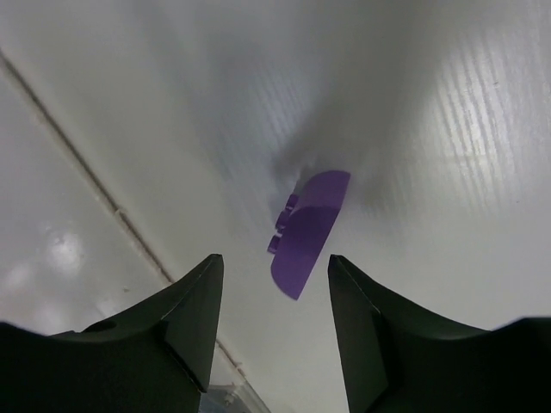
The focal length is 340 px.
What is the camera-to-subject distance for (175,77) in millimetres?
159

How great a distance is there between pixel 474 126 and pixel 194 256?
0.18m

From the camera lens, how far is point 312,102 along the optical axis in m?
0.15

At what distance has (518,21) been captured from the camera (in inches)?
4.38

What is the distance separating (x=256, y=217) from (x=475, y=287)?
0.12 m

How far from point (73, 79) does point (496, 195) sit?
8.43 inches

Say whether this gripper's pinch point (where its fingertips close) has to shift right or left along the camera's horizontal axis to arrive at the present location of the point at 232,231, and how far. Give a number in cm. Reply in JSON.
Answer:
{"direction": "left", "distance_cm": 2.7}

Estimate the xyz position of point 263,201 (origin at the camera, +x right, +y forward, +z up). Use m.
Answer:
(-0.010, 0.184, 0.005)

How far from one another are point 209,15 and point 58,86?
0.335ft

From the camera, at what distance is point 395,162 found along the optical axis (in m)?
0.15

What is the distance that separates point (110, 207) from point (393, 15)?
7.66 inches

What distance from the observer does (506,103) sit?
0.410ft

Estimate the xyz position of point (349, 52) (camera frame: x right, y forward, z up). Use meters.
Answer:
(0.027, 0.131, 0.062)

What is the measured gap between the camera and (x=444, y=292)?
0.18m

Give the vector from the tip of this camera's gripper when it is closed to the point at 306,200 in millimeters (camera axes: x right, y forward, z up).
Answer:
(14, -3, 26)

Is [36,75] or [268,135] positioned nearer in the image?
[268,135]

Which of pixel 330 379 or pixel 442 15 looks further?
pixel 330 379

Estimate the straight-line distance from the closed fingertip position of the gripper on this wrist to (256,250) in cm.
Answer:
5.9

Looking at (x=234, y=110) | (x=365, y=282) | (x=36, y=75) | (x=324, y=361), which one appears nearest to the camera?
(x=365, y=282)

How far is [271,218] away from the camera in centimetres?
18.9

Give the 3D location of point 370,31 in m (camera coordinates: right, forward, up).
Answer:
(0.033, 0.125, 0.067)

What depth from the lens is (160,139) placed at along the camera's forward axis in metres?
0.18

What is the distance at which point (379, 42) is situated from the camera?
12.6cm

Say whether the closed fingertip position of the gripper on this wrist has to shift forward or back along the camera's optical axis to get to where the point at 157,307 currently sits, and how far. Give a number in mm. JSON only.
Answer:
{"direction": "back", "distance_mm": 63}

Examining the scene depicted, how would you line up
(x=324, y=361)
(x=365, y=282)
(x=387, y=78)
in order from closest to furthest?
(x=365, y=282) < (x=387, y=78) < (x=324, y=361)

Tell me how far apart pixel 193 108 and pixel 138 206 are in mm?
85

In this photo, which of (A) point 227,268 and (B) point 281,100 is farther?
(A) point 227,268
